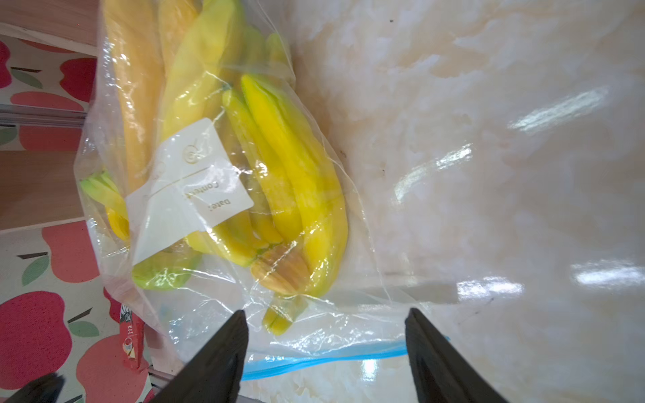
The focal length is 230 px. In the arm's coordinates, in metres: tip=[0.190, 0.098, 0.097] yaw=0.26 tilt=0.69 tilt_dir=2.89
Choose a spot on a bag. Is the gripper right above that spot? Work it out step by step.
Bag: at (218, 192)
Spot straight below the gripper: (396, 252)
Gap right in the picture ≈ -0.079 m
Gap up in the picture ≈ 0.045 m
Picture right, in the arm's axes = (cos(yaw), sin(yaw)) = (cos(0.26), sin(0.26)) = (0.966, 0.257)
Picture up, in the arm's axes = (-sin(yaw), cos(yaw)) = (-0.257, 0.966)
Move = gap right · picture right + gap up · picture up = -0.079 · (0.966, 0.257) + 0.045 · (-0.257, 0.966) = (-0.088, 0.023) m
Target = tip + move = (0.190, 0.098) + (-0.088, 0.023) = (0.102, 0.121) m
Length of the move = √((-0.088)² + 0.023²) = 0.091 m
Lined up (within 0.02 m)? 0.091 ≥ 0.02, so no
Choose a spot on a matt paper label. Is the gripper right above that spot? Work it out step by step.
Matt paper label: at (193, 193)
Spot straight below the gripper: (396, 252)
Gap right in the picture ≈ -0.092 m
Gap up in the picture ≈ 0.044 m
Picture right, in the arm's axes = (cos(yaw), sin(yaw)) = (cos(0.26), sin(0.26)) = (0.966, 0.257)
Picture up, in the arm's axes = (-sin(yaw), cos(yaw)) = (-0.257, 0.966)
Move = gap right · picture right + gap up · picture up = -0.092 · (0.966, 0.257) + 0.044 · (-0.257, 0.966) = (-0.100, 0.019) m
Target = tip + move = (0.190, 0.098) + (-0.100, 0.019) = (0.090, 0.117) m
Length of the move = √((-0.100)² + 0.019²) = 0.102 m
Lined up (within 0.02 m)? 0.102 ≥ 0.02, so no
